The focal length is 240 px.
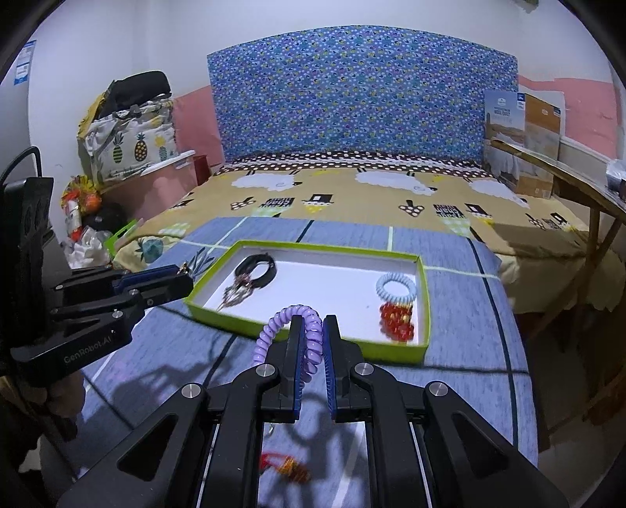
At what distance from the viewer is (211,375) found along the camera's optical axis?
21.4 centimetres

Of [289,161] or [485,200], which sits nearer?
[485,200]

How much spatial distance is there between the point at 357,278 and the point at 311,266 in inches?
2.83

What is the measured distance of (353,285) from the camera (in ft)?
1.032

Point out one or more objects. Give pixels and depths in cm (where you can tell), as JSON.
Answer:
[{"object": "black band", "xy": [258, 270]}, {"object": "blue plaid cloth", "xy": [470, 313], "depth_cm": 24.7}, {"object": "purple spiral hair tie", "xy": [274, 327]}, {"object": "brown chain", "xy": [235, 295]}, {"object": "pale blue spiral tie", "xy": [396, 287]}]

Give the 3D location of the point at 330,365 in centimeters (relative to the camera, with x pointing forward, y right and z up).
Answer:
(8.6, 0.7, -3.9)

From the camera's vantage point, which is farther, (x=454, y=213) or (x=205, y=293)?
(x=454, y=213)

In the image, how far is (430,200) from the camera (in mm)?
729

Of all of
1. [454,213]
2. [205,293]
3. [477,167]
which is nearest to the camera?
[205,293]

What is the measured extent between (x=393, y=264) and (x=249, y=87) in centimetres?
145.0

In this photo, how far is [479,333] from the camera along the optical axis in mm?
220

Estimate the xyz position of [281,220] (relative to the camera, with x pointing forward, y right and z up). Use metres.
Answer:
(0.493, -0.063, 0.086)

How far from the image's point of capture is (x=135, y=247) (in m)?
0.689

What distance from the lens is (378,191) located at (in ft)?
2.670

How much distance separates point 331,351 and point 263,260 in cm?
28.7

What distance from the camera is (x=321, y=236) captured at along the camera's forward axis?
42.7 cm

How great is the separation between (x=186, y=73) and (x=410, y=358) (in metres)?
1.929

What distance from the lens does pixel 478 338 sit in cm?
21.6
